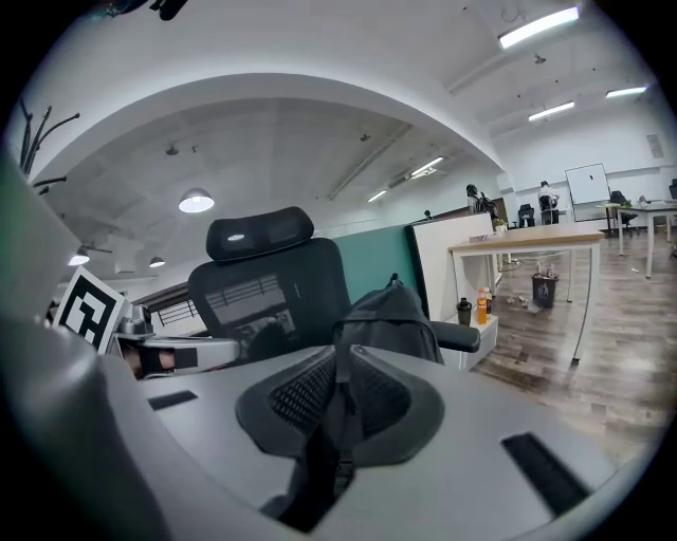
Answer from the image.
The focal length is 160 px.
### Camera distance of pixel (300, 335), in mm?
457mm

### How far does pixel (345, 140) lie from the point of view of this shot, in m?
3.007m

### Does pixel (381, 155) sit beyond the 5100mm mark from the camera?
nope

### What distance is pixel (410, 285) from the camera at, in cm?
93.3cm

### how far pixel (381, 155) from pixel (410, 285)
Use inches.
170.1in

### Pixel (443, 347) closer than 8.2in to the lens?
nope

